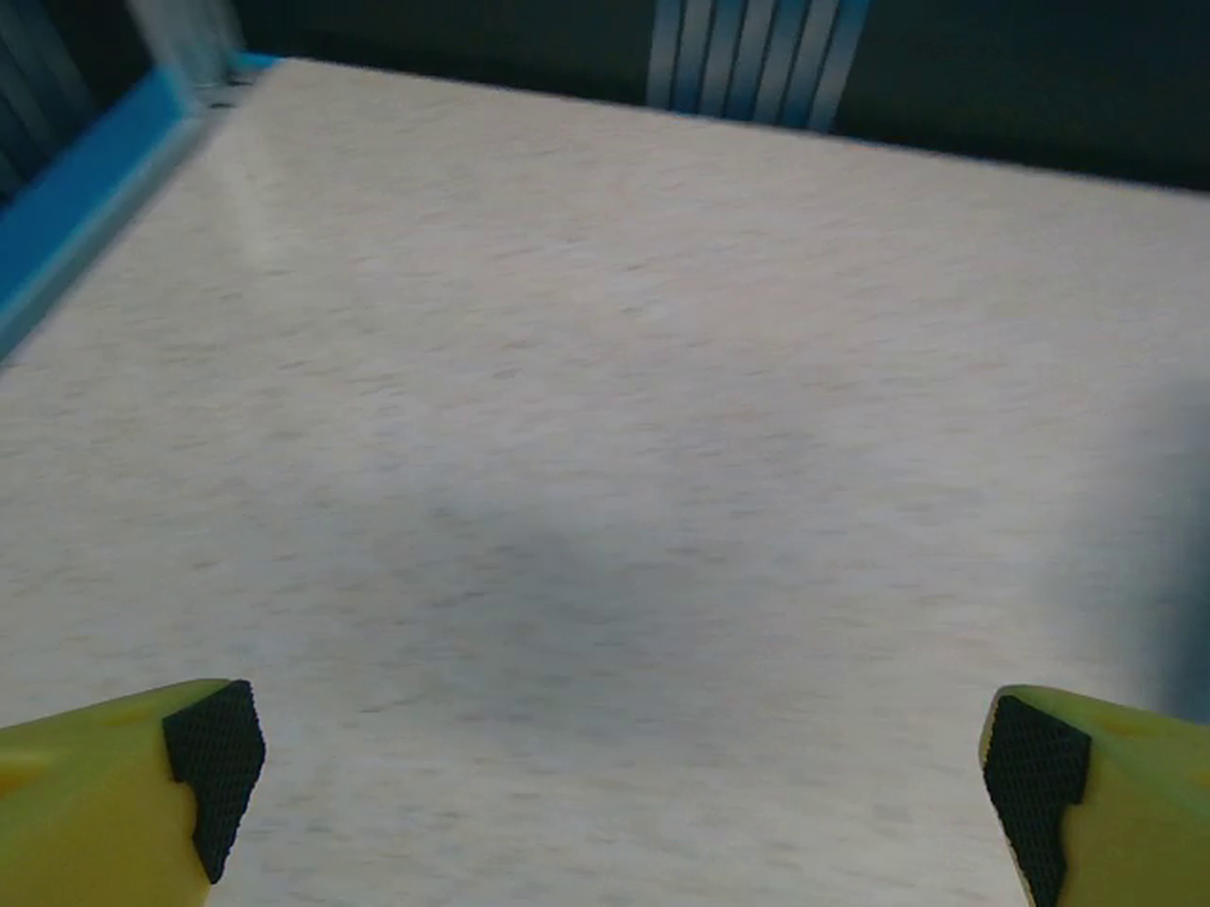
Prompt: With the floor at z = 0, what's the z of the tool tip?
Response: 6.5 inches.

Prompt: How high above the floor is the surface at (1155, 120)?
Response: 1.2 inches.

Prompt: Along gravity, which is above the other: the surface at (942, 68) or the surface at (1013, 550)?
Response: The surface at (942, 68).

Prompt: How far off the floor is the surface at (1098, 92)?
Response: 1.7 inches.

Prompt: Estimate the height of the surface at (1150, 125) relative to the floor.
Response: 1.1 inches.

